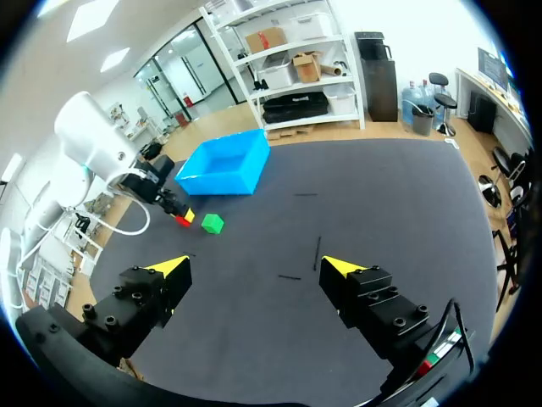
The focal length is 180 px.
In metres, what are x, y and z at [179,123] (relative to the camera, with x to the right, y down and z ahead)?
(-2.040, -1.843, 3.831)

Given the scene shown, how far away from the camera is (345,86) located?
1464mm

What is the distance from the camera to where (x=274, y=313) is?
22.1 centimetres

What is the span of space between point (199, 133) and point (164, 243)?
10.249ft

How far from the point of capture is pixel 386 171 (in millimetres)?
299

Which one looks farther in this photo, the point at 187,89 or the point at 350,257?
the point at 187,89

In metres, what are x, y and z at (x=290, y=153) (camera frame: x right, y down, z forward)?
(0.074, -0.117, 0.454)

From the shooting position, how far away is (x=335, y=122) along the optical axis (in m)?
1.745

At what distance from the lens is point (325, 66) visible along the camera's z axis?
1323 millimetres

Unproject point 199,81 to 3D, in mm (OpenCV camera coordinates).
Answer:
(-1402, -2617, 3253)

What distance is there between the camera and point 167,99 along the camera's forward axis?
3.503 m

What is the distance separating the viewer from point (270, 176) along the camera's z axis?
0.421m

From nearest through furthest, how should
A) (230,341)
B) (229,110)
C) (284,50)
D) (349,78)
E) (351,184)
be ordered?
1. (230,341)
2. (351,184)
3. (349,78)
4. (284,50)
5. (229,110)

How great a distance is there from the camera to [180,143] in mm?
3169

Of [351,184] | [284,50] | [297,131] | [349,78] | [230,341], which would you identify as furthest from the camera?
[297,131]

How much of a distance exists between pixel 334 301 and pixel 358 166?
1.053 feet

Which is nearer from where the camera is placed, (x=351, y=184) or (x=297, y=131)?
(x=351, y=184)

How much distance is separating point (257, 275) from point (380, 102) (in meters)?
1.944

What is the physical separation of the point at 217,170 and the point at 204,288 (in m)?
0.350

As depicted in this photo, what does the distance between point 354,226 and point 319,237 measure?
0.200 feet

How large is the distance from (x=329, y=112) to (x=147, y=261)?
194.3 centimetres

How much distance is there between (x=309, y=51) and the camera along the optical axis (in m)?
1.324

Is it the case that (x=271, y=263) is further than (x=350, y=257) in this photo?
Yes
